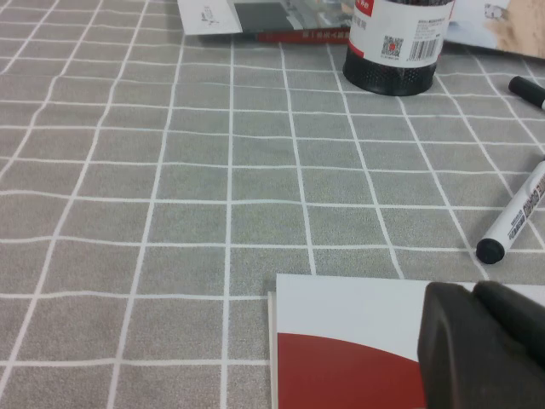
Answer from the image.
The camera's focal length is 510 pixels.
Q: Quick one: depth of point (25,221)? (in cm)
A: About 31 centimetres.
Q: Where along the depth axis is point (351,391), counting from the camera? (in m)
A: Around 0.23 metres.
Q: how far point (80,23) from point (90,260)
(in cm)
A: Around 35 centimetres.
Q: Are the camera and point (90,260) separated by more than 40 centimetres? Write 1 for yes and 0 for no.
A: 0
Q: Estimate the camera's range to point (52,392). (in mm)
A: Approximately 229 millimetres.
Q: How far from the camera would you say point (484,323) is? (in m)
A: The camera is 0.09 metres from point (484,323).
